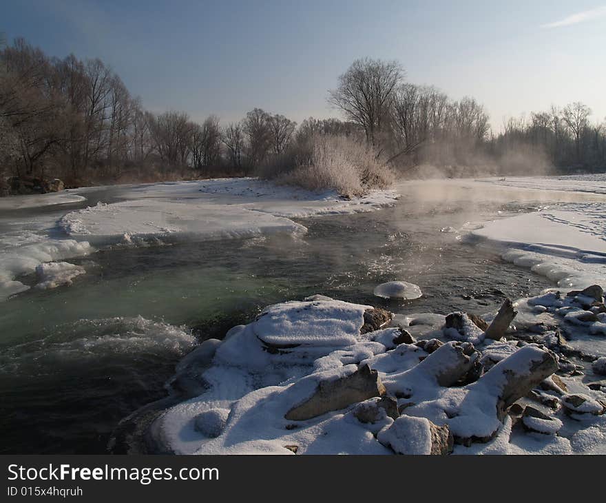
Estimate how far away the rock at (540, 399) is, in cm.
272.5
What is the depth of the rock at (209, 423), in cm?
258.0
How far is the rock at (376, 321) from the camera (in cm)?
409.8
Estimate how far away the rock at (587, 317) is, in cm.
405.1
